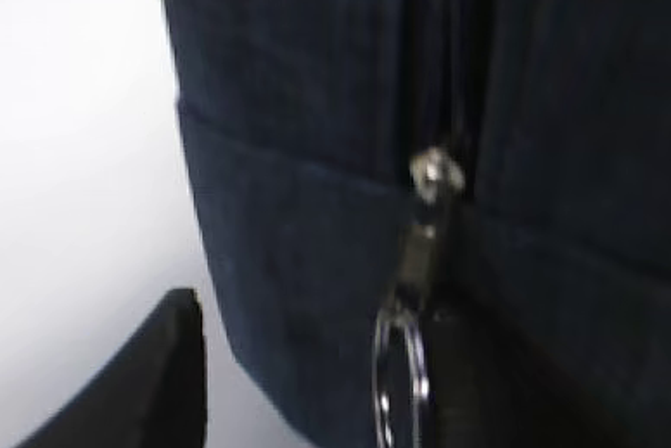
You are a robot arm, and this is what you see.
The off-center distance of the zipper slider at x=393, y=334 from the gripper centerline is 1.2 cm right.
